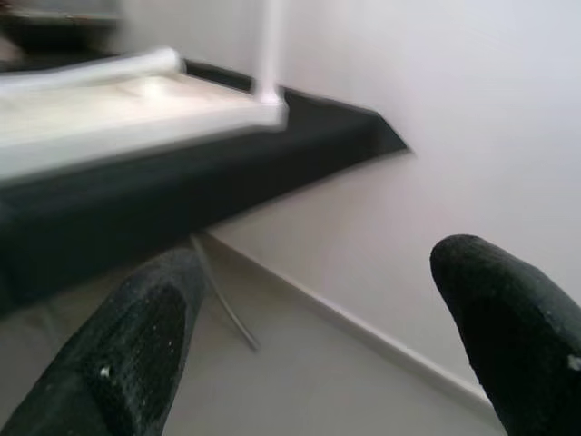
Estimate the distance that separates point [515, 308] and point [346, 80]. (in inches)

About 30.9 in, straight-line.

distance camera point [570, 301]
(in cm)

Approximately 6.7 cm.

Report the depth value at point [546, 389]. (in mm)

Approximately 61 mm.

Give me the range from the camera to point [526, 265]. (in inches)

It's roughly 3.0 in from the lens.

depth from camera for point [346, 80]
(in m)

It's about 0.786 m away.

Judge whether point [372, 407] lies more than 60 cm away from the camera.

yes

